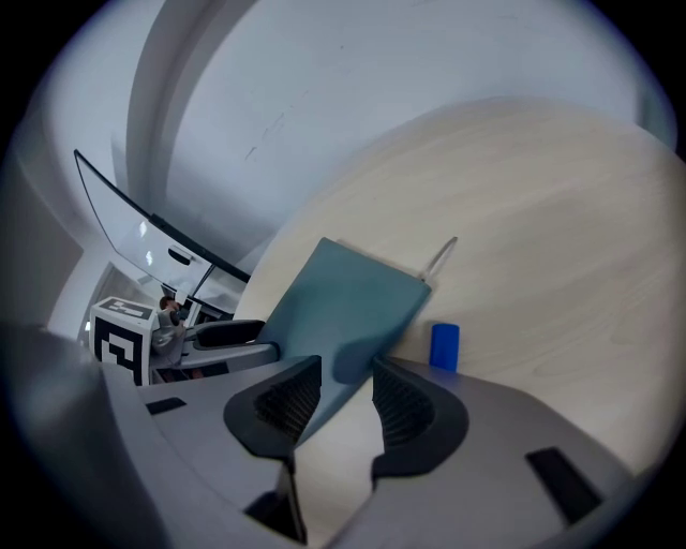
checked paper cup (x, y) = Not in the image
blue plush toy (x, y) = Blue plush toy not visible
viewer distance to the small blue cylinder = 0.088 m
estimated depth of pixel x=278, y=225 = 0.793 m
